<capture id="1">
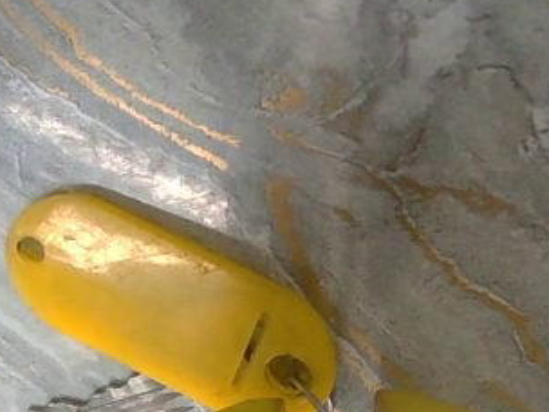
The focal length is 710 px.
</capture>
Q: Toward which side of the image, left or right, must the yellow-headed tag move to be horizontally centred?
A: Right.
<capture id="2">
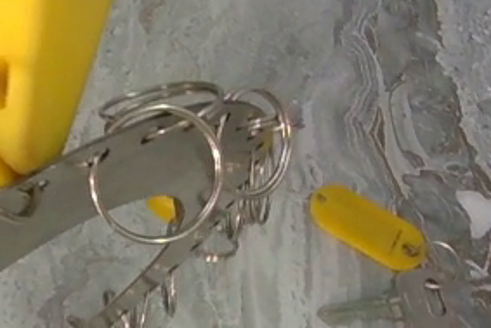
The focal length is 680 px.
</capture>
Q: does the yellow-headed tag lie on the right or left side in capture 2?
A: Right.
